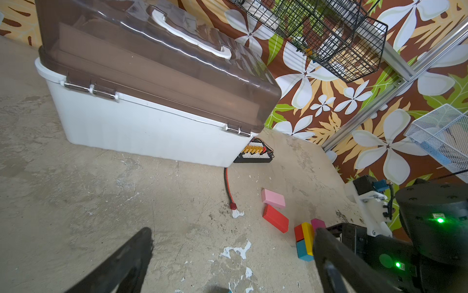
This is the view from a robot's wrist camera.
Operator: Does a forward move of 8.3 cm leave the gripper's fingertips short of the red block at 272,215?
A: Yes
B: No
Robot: A: Yes
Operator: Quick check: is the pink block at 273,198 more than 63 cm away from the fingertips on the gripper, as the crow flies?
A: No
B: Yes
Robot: A: No
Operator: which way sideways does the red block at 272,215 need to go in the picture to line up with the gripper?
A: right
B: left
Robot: B: left
